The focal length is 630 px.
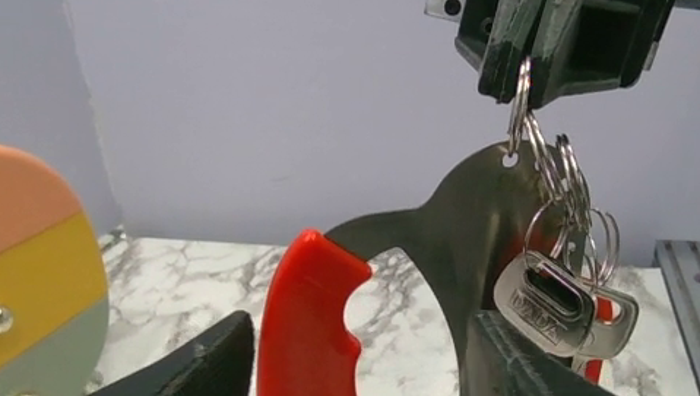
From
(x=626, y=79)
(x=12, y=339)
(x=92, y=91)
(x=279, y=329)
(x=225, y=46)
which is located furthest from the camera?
(x=92, y=91)

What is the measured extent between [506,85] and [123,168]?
0.859m

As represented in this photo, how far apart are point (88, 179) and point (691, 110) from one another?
2.521 ft

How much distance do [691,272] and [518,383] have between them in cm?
70.0

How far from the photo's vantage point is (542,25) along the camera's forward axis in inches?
5.70

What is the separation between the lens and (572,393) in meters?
0.089

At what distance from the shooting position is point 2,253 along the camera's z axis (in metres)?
0.467

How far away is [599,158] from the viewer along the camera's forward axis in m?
0.734

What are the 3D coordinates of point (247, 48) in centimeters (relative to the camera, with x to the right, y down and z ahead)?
(-12.5, -18.2, 80.4)

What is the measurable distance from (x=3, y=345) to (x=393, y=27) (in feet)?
1.677

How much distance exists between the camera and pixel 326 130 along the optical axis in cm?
81.7

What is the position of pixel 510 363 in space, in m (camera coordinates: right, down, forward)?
(0.027, 0.028, 0.103)

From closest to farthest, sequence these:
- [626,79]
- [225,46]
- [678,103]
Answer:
[626,79]
[678,103]
[225,46]

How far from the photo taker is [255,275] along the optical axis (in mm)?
773

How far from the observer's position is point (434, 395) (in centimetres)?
54.2

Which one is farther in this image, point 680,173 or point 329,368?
point 680,173

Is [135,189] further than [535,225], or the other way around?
[135,189]

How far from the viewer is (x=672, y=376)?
1.761 feet

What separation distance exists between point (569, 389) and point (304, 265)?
66mm

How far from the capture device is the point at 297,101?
2.665 ft

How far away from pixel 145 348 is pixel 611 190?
556 millimetres

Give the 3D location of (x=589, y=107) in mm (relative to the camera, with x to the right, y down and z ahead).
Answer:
(274, -103, 716)

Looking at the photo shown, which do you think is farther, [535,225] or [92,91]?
[92,91]
